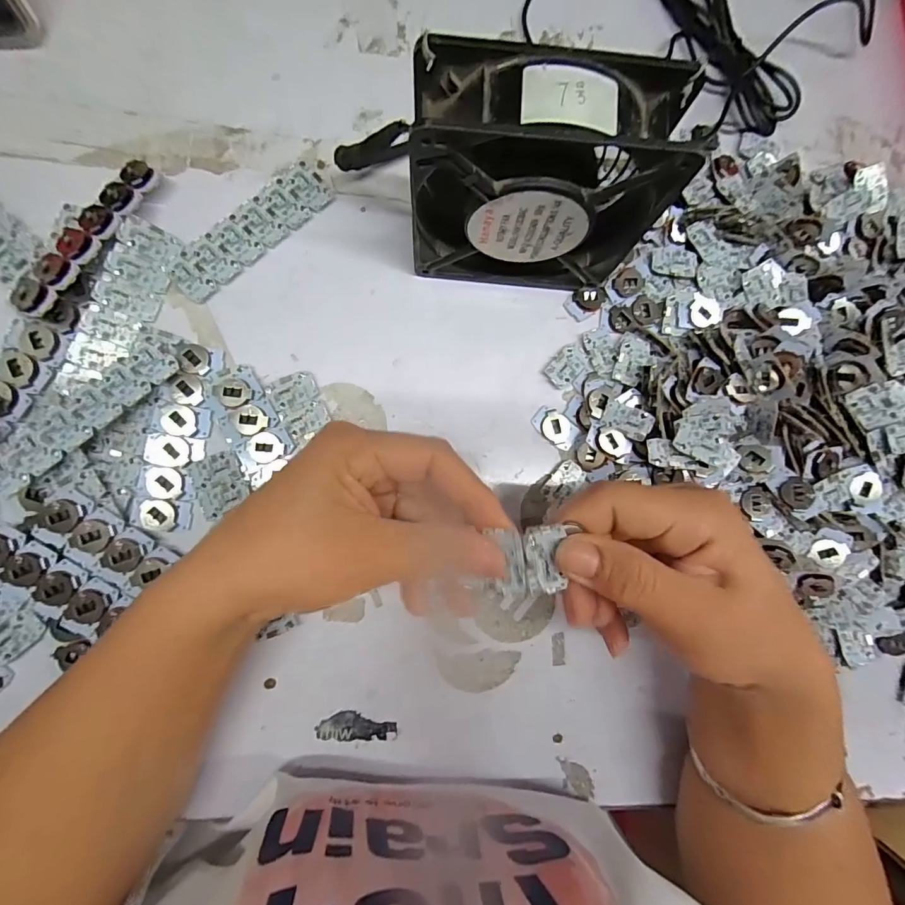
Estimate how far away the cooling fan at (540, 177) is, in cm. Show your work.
Endpoints: (409, 153), (708, 153)
Real span ≈ 15.6 cm
Apparent span = 708 - 409 = 299 px
Focal length ≈ 440 px
Depth = focal length · real span / apparent span = 440 · 15.6 / 299 = 23.0 cm
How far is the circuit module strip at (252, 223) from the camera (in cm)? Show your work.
Endpoints: (178, 290), (322, 175)
Real span ≈ 11.2 cm
Apparent span = √((322 - 178)² + (290 - 175)²) = 184 px
Depth = focal length · real span / apparent span = 440 · 11.2 / 184 = 26.8 cm
